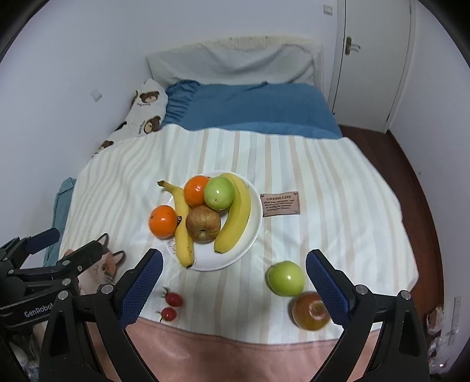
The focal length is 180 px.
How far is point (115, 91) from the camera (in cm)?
92.8
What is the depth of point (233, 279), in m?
0.28
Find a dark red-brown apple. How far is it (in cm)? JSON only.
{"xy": [311, 311], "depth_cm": 19.4}
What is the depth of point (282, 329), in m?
0.21
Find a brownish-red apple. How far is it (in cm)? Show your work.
Pixel: (203, 223)
Edges: (187, 228), (220, 220)
Span in pixels = √((220 − 187)² + (228 − 220)²) = 34 px
Real span ≈ 5.8 cm
Depth = focal length × real span / span in pixels = 180 × 5.8 / 34 = 30.7 cm
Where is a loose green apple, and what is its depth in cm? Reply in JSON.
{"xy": [285, 278], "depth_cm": 23.2}
